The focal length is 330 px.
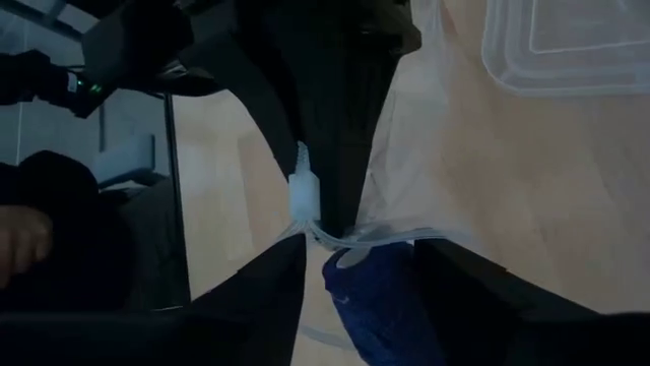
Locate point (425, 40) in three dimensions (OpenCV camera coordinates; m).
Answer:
(0.083, -0.125, 0.283)

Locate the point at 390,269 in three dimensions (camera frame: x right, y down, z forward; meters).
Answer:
(0.020, 0.028, 0.110)

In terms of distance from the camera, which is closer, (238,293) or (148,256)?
(238,293)

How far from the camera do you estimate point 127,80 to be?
0.14 meters

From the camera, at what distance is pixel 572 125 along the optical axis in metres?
0.22

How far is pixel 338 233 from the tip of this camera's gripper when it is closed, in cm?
1.2

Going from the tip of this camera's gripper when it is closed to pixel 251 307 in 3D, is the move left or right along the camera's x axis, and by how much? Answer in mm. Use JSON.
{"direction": "left", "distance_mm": 24}

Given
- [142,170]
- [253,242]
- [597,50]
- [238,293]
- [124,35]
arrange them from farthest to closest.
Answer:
1. [142,170]
2. [253,242]
3. [597,50]
4. [124,35]
5. [238,293]

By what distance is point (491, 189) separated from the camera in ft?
0.78

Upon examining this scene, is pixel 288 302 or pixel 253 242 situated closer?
pixel 288 302

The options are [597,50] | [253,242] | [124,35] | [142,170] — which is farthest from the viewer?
[142,170]

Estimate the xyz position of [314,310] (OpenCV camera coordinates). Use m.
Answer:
(-0.014, 0.117, 0.306)

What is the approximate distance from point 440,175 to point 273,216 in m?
0.18

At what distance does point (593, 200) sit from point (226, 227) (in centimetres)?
34.2

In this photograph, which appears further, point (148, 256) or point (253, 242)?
point (148, 256)

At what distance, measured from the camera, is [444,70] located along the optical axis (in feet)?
0.89

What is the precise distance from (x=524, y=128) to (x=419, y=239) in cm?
18.3

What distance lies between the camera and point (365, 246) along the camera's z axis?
11.2 cm

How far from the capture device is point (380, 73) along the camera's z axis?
121 mm

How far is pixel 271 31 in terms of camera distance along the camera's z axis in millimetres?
105

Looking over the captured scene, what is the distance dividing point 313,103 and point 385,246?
53 millimetres

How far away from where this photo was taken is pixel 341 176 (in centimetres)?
11.4

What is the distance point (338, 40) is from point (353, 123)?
0.03 m

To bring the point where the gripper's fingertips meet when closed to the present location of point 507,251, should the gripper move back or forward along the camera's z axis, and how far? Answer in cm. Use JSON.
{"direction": "forward", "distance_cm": 11.8}

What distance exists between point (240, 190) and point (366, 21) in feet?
1.03

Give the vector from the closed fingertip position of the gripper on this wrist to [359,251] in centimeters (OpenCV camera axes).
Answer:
(0.0, 0.4, 0.5)

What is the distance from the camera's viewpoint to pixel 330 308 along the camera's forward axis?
29.7cm
